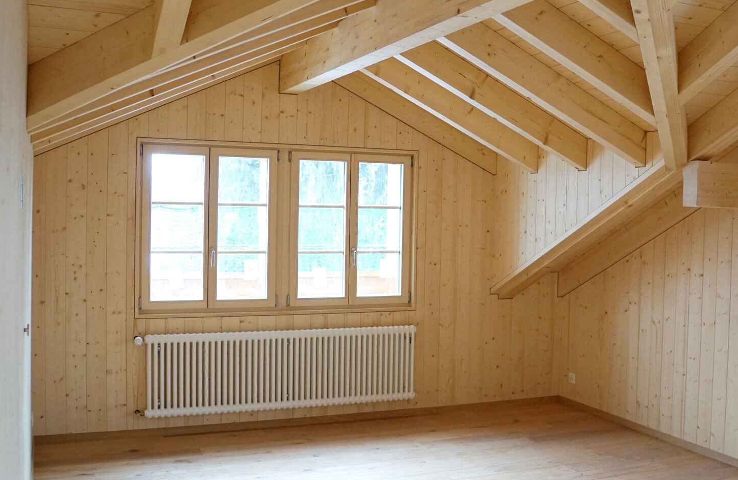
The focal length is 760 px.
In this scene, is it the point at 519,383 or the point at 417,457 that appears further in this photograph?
the point at 519,383

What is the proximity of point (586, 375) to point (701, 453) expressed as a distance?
1.40 m

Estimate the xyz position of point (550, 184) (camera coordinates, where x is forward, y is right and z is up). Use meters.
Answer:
(6.02, 1.46, 0.45)

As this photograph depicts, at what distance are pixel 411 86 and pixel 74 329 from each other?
10.0ft

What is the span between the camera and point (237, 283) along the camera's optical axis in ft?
20.3

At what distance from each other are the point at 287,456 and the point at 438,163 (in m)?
2.77

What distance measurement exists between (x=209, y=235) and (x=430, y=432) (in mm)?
2338

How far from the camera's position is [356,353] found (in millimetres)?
6438

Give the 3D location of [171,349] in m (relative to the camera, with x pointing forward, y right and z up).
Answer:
(5.92, -1.49, -0.82)

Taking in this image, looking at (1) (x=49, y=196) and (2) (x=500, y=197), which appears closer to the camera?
(1) (x=49, y=196)

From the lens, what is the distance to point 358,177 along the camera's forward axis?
21.3ft

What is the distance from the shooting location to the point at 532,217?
6288 millimetres

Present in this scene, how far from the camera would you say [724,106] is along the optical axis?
14.1ft

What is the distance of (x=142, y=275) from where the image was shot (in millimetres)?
5902

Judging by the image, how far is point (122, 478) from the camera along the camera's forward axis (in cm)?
503

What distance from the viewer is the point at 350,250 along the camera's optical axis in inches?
255

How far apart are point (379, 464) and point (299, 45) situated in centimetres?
300

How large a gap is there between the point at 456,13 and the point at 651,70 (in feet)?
3.36

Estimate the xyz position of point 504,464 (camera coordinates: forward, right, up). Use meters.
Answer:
(5.33, 0.95, -1.56)

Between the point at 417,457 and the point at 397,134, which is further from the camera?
the point at 397,134

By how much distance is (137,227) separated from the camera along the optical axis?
5.86 m
